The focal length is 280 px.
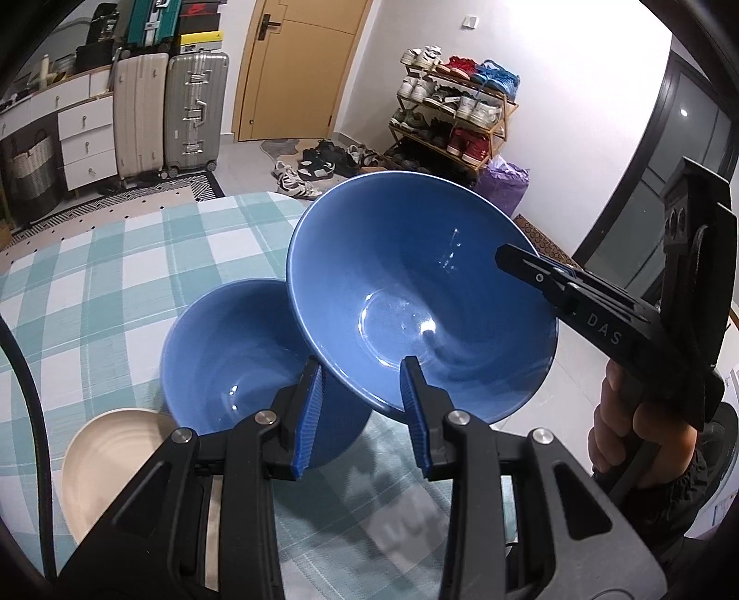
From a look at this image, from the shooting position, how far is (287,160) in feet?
6.844

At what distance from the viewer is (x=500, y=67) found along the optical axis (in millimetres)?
1177

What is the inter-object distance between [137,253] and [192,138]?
4.934ft

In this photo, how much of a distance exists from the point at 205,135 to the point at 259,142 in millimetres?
938

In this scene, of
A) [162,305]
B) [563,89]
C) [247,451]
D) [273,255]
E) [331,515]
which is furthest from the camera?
[563,89]

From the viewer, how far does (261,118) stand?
2.256 meters

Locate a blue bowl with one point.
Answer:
[415, 295]

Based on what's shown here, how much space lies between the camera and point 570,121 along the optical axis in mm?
1168

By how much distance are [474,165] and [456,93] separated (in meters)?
0.524

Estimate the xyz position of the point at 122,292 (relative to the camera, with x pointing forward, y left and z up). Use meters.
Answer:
(0.347, 0.400, -0.009)

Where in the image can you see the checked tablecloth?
[93,267]

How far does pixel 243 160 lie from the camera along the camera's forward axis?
6.381 feet

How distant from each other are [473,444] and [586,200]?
6.440ft

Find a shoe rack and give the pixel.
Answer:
(453,120)

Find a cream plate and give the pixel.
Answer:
(106, 453)

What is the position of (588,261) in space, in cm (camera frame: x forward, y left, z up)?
(178.7, -190.7, 21.2)

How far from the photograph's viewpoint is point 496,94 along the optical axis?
118.5 cm

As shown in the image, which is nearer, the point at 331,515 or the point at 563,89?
the point at 331,515

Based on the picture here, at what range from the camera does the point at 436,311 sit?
0.205 m

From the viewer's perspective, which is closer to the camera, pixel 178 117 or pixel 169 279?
pixel 169 279

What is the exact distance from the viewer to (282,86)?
2118 mm
